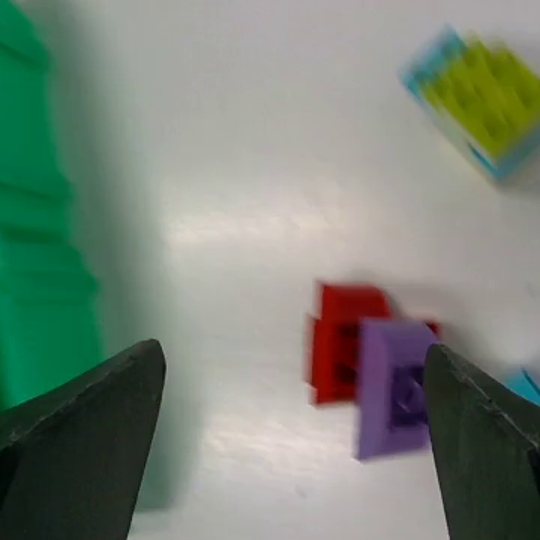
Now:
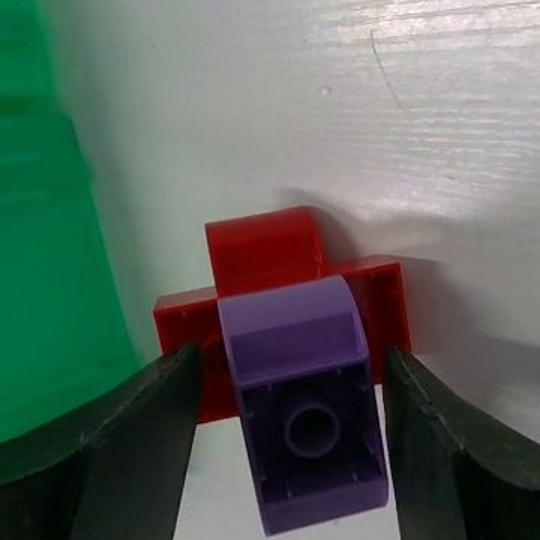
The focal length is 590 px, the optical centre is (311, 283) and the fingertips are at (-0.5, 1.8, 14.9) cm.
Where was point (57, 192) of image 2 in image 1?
[77, 297]
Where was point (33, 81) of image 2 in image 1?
[60, 223]
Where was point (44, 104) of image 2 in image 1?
[64, 238]
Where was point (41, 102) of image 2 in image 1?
[63, 237]
